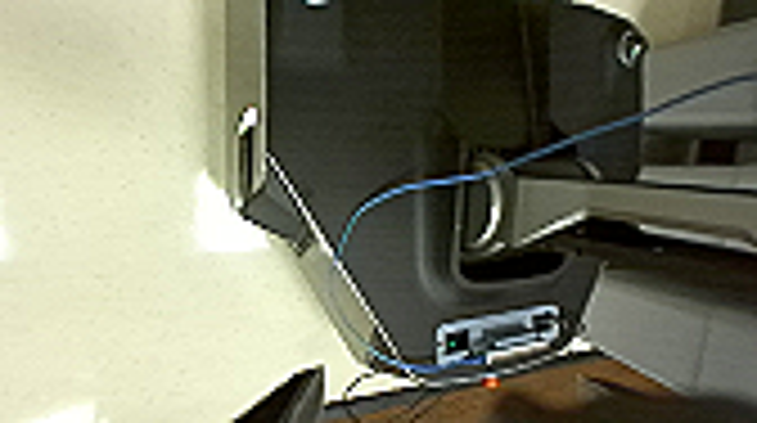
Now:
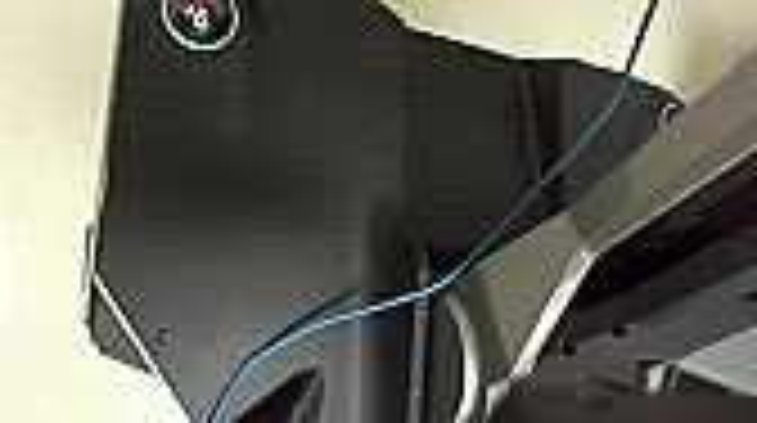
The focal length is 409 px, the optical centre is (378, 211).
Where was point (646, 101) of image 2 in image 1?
[611, 29]
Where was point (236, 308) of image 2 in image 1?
[347, 177]
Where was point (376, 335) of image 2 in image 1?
[432, 194]
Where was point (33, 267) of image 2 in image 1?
[147, 174]
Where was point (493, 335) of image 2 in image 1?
[510, 184]
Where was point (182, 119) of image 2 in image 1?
[304, 52]
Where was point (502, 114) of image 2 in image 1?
[507, 44]
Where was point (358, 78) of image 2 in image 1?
[413, 20]
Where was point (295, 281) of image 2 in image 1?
[381, 161]
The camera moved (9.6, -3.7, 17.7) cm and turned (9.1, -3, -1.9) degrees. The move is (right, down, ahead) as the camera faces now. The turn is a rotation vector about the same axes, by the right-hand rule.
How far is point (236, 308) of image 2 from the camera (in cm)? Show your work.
Same point in image 1: (347, 177)
Lens distortion: small
Without the rotation = (347, 177) rotated by (-9.1, 3, 1.9) degrees = (369, 241)
Parallax in x = 369 - 236 = 133 px
Pixels from centre = 369 - 378 = -9 px
Depth = (focal length * move right - pixels from centre * move ahead) / parallax = (409 * 9.6 - (-9) * 17.7) / 133 = (3926.4 - (-159.3)) / 133 = 4085.7 / 133 = 30.7 cm
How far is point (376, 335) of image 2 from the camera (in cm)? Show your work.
Same point in image 1: (432, 194)
Lens distortion: small
Without the rotation = (432, 194) rotated by (-9.1, 3, 1.9) degrees = (454, 262)
Parallax in x = 454 - 376 = 78 px
Pixels from centre = 454 - 378 = 76 px
Depth = (focal length * move right - pixels from centre * move ahead) / parallax = (409 * 9.6 - 76 * 17.7) / 78 = (3926.4 - 1345.2) / 78 = 2581.2 / 78 = 33.1 cm
